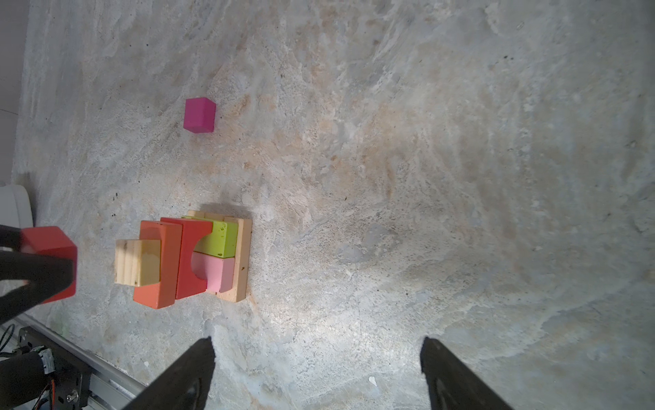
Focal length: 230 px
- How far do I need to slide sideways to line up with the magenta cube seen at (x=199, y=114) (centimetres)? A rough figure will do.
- left: 12 cm
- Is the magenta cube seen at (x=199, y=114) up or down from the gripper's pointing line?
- up
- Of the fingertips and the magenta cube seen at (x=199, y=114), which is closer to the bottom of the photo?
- the fingertips
